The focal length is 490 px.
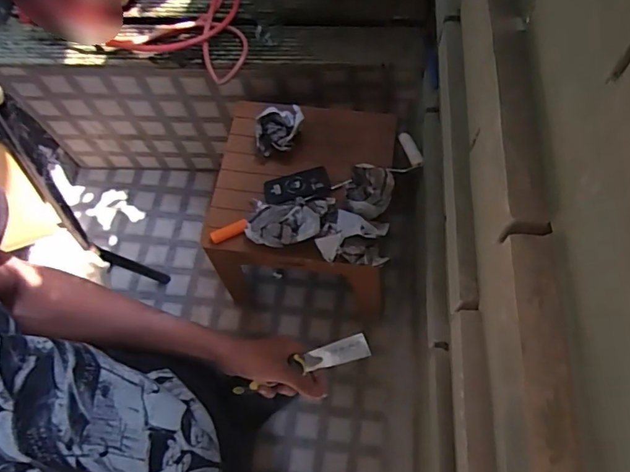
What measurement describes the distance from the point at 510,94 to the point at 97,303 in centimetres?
52.1

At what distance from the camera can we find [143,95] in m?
1.460

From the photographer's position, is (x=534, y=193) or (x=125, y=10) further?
(x=125, y=10)

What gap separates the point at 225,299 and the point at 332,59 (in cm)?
81.6

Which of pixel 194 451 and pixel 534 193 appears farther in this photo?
pixel 534 193

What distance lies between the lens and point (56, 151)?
1.686 metres

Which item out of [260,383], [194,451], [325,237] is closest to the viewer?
[194,451]

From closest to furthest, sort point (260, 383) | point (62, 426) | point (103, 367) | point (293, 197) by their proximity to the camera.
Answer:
point (62, 426) → point (103, 367) → point (260, 383) → point (293, 197)

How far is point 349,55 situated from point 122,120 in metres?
0.737

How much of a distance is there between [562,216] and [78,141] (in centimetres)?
164.4

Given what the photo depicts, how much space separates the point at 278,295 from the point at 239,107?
0.612 meters

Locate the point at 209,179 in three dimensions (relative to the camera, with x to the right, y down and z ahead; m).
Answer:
(-0.382, -0.207, 1.839)

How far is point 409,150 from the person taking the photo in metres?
1.320

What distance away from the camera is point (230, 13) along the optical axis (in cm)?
140.3

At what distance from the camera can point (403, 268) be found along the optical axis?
5.283ft

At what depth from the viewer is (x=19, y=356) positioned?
11.67 inches

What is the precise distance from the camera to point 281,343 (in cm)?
63.7

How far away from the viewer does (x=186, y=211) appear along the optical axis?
5.907 feet

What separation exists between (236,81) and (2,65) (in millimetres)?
596

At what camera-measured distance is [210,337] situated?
0.589m

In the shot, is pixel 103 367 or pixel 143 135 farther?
pixel 143 135

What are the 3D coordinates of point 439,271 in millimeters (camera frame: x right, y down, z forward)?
(292, 83, 1119)

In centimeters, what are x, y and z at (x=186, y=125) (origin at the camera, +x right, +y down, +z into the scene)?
(-39.9, -34.6, 158.8)
